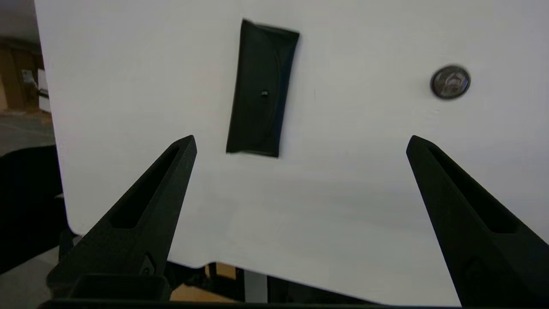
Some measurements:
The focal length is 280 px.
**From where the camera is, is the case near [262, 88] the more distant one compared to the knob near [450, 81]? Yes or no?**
Yes

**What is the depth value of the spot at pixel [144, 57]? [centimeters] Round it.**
Approximately 48 cm.

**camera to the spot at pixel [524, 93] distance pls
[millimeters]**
I'd estimate 271 mm.

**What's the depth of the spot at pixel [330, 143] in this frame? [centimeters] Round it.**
The spot at pixel [330, 143] sits about 36 cm away.

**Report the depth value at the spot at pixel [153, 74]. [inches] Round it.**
Looks like 19 in.

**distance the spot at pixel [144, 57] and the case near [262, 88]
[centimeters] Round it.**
That's roughly 26 cm.

